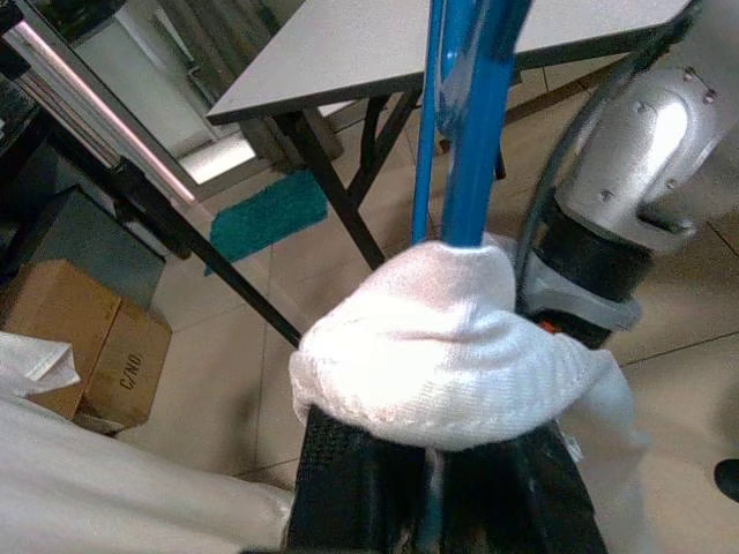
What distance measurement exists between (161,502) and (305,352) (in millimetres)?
684

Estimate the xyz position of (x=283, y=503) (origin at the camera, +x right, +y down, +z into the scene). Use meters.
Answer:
(-0.161, 0.412, 0.842)

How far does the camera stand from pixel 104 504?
0.549m

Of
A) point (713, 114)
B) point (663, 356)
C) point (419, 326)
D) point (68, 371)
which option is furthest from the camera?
point (663, 356)

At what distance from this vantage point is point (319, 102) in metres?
0.500

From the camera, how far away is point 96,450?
57.3 centimetres

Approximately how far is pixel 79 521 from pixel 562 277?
1.883ft

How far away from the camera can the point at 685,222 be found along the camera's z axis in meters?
0.215

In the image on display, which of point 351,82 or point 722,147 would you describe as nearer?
point 722,147

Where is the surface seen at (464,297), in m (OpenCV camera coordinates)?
(0.012, 0.003, 0.061)

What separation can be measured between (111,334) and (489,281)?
1.385 m

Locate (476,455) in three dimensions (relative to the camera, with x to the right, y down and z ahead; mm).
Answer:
(14, 23, 60)

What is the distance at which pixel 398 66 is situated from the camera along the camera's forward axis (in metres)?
0.444

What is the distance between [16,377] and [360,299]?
0.639 m

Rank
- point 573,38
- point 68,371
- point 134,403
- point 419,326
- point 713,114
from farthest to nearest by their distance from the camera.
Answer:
point 134,403 → point 68,371 → point 573,38 → point 713,114 → point 419,326

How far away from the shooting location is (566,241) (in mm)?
236

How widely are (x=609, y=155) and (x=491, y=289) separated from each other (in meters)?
0.191

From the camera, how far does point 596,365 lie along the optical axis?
0.236 ft

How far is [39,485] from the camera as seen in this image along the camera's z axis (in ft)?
1.633

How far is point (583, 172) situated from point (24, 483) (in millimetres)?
596

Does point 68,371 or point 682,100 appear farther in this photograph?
point 68,371

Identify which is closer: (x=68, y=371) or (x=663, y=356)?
(x=68, y=371)

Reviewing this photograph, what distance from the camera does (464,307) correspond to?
6.0 cm
